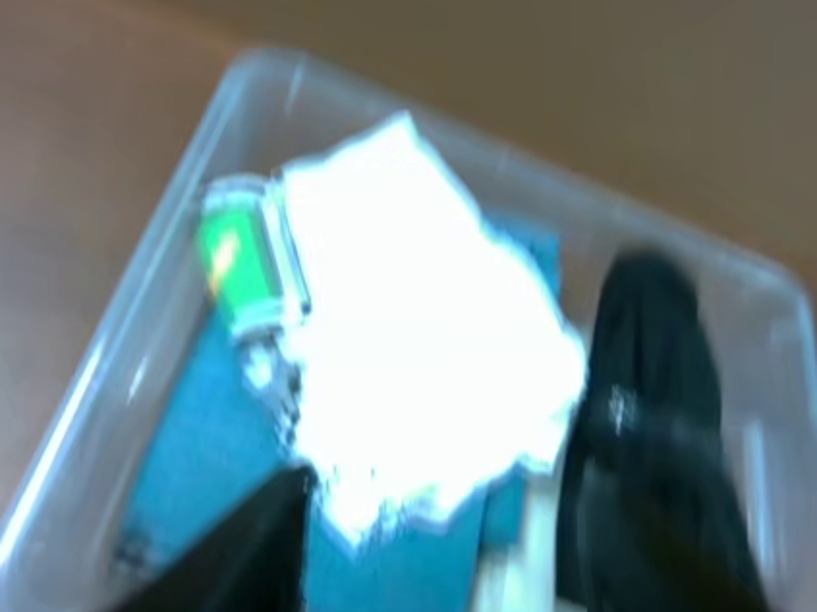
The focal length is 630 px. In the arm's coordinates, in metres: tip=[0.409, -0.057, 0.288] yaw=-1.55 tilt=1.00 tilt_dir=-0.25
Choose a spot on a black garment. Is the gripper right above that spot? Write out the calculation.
Black garment: pixel (647, 439)
Where the gripper would land: (237, 572)
Gap right in the picture ≈ 0.188 m
Gap up in the picture ≈ 0.064 m
Picture right, in the arm's axes = (cos(yaw), sin(yaw)) = (cos(-1.55), sin(-1.55)) = (0.021, -1.000)
Picture up, in the arm's axes = (-sin(yaw), cos(yaw)) = (1.000, 0.021)
Move = gap right × picture right + gap up × picture up = 0.188 × (0.021, -1.000) + 0.064 × (1.000, 0.021) = (0.068, -0.187) m
Goal = tip + move = (0.409, -0.057) + (0.068, -0.187) = (0.477, -0.244) m
Length of the move = √(0.068² + (-0.187)²) = 0.199 m
Lined up (within 0.02 m)? 0.199 ≥ 0.02, so no
